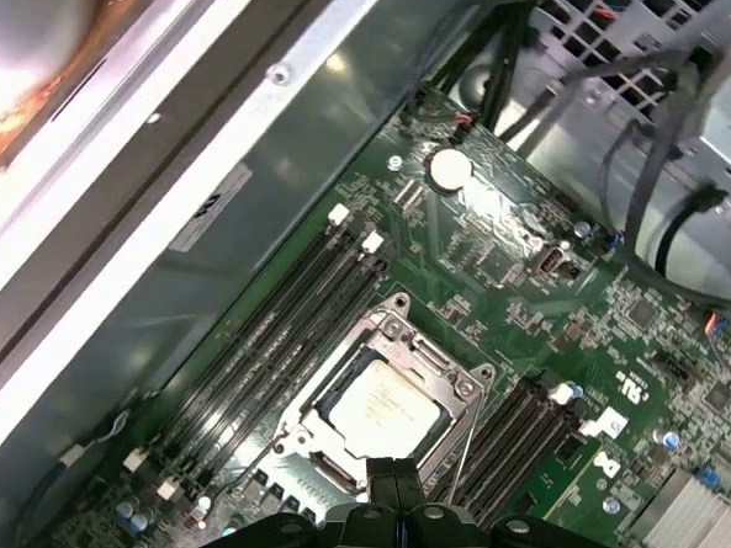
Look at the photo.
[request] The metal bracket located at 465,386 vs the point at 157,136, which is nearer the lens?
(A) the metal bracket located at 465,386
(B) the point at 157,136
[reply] B
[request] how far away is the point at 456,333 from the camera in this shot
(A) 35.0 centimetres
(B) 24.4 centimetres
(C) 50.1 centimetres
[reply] B
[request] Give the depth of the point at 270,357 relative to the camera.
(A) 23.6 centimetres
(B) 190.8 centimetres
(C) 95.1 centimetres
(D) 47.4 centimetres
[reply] A
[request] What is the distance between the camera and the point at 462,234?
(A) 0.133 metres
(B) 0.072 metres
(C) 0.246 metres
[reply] C
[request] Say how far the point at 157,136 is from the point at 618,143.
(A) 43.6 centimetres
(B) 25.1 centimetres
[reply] B
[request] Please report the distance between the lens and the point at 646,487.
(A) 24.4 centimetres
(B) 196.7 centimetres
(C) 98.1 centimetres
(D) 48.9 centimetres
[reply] A
